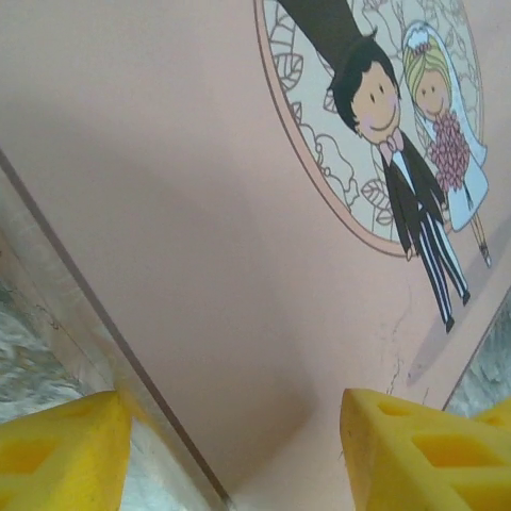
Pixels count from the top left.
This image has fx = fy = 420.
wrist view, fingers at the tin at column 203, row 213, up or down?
up
